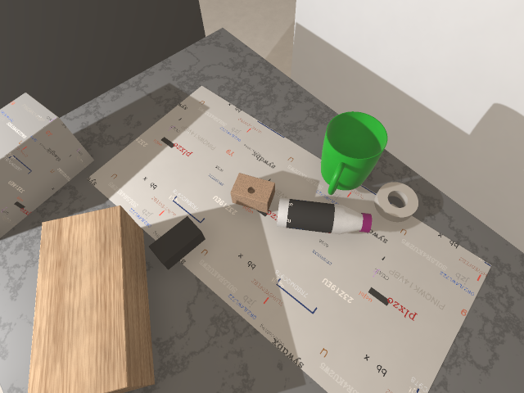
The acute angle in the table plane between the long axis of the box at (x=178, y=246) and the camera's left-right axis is 43 degrees.
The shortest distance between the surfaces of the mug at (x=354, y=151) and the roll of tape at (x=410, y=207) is 28 mm.
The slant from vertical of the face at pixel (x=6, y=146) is 90 degrees.
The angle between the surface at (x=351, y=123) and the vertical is 1 degree.
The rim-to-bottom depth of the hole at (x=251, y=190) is 10 mm.
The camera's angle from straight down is 28 degrees.
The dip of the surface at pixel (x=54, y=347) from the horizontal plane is 0 degrees.
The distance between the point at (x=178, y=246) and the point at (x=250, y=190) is 145 mm.
